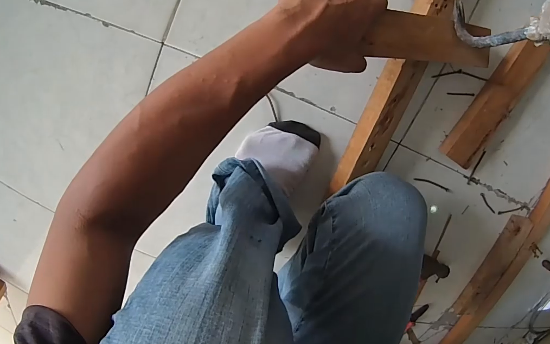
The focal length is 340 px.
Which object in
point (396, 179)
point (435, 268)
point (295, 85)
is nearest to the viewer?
point (396, 179)

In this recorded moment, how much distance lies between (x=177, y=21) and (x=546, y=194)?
0.787m

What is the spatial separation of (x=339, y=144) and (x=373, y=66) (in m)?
0.132

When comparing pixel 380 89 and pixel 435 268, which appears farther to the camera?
pixel 435 268

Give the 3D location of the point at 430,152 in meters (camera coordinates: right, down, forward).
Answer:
(0.264, -0.032, 0.527)

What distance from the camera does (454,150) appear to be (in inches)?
19.19

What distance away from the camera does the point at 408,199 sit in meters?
0.392

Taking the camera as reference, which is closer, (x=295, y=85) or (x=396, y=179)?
(x=396, y=179)

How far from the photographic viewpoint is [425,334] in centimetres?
78.6

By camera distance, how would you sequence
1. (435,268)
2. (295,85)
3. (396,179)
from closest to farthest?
(396,179) → (295,85) → (435,268)

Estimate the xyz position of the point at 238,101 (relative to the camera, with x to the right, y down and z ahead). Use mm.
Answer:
(-29, -56, 262)

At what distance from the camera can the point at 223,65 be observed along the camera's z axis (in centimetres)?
25.0

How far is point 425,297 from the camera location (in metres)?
0.703

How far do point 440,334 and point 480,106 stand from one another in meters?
0.685

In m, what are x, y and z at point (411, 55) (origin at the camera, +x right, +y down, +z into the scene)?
(0.164, -0.142, 0.365)

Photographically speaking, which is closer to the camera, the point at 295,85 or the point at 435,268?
the point at 295,85

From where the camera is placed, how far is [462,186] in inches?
21.89

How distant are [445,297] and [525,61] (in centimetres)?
58.1

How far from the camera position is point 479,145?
48.0cm

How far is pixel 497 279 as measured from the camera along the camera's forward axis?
0.645m

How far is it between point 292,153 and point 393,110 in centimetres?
15.9

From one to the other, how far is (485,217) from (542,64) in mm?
339

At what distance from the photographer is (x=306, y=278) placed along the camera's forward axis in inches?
16.30
